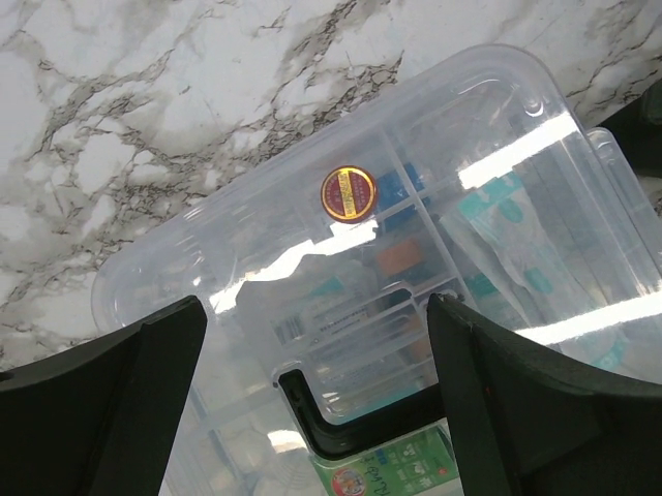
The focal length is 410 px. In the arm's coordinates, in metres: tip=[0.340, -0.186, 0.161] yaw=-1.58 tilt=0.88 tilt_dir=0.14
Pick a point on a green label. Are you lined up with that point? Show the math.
Green label: at (415, 464)
Going straight down, the gripper lands at: (323, 298)
Gap right in the image: about 0.036 m
Gap up in the image: about -0.069 m
Image right, in the arm's axes = (cos(yaw), sin(yaw)) = (cos(-1.58), sin(-1.58)) = (-0.009, -1.000)
Image up, in the arm's axes = (-sin(yaw), cos(yaw)) = (1.000, -0.009)
Move = gap right * image right + gap up * image up = 0.036 * (-0.009, -1.000) + (-0.069) * (1.000, -0.009) = (-0.069, -0.035) m
Target = tip + move = (0.340, -0.186) + (-0.069, -0.035) = (0.271, -0.221) m
Length of the move = sqrt((-0.069)^2 + (-0.035)^2) = 0.077 m
Lined up (within 0.02 m)? 0.077 >= 0.02, so no
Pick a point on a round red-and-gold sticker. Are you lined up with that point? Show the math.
Round red-and-gold sticker: at (348, 188)
Going straight down, the gripper lands at: (323, 298)
Gap right in the image: about 0.010 m
Gap up in the image: about 0.044 m
Image right, in the arm's axes = (cos(yaw), sin(yaw)) = (cos(-1.58), sin(-1.58)) = (-0.009, -1.000)
Image up, in the arm's axes = (-sin(yaw), cos(yaw)) = (1.000, -0.009)
Move = gap right * image right + gap up * image up = 0.010 * (-0.009, -1.000) + 0.044 * (1.000, -0.009) = (0.044, -0.010) m
Target = tip + move = (0.340, -0.186) + (0.044, -0.010) = (0.384, -0.196) m
Length of the move = sqrt(0.044^2 + (-0.010)^2) = 0.045 m
Lined up (within 0.02 m)? 0.045 >= 0.02, so no
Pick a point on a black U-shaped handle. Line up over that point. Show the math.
Black U-shaped handle: at (334, 441)
Going straight down, the gripper lands at: (323, 298)
Gap right in the image: about 0.004 m
Gap up in the image: about -0.058 m
Image right, in the arm's axes = (cos(yaw), sin(yaw)) = (cos(-1.58), sin(-1.58)) = (-0.009, -1.000)
Image up, in the arm's axes = (-sin(yaw), cos(yaw)) = (1.000, -0.009)
Move = gap right * image right + gap up * image up = 0.004 * (-0.009, -1.000) + (-0.058) * (1.000, -0.009) = (-0.058, -0.003) m
Target = tip + move = (0.340, -0.186) + (-0.058, -0.003) = (0.282, -0.189) m
Length of the move = sqrt((-0.058)^2 + (-0.003)^2) = 0.058 m
Lined up to begin with (within 0.02 m)? 0.058 >= 0.02, so no
